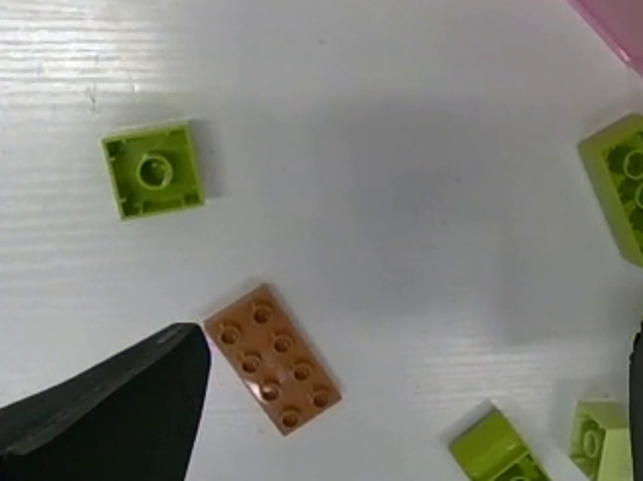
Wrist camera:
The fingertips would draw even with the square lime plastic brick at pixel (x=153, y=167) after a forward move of 13 centimeters.
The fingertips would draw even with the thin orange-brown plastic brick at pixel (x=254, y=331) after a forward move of 10 centimeters.
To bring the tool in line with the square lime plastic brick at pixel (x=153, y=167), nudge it left.
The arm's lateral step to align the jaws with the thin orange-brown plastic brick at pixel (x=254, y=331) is 7 centimeters to the left.
